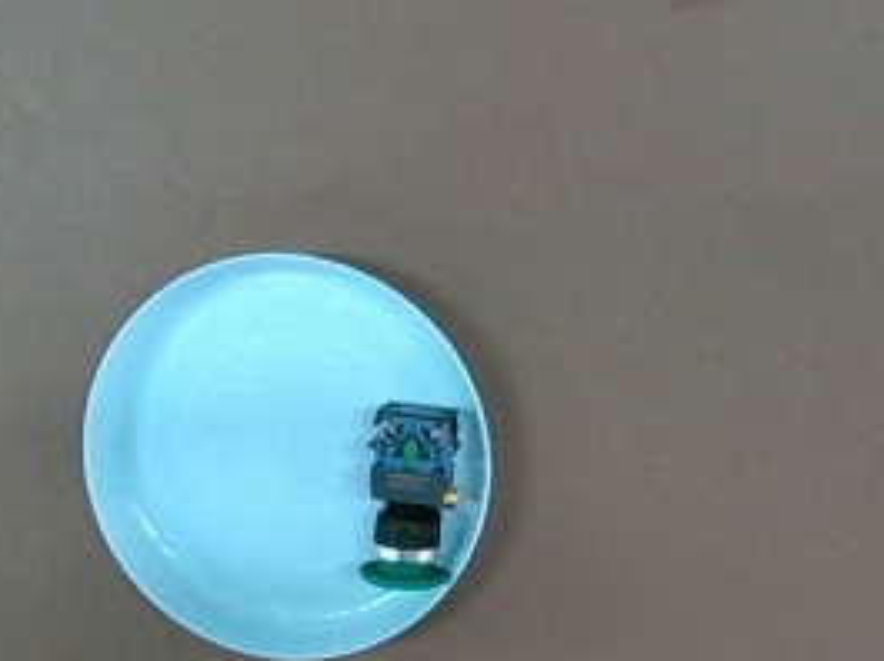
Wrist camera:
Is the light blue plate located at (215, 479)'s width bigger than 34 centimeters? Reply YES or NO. NO.
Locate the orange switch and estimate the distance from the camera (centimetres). No orange switch in view.
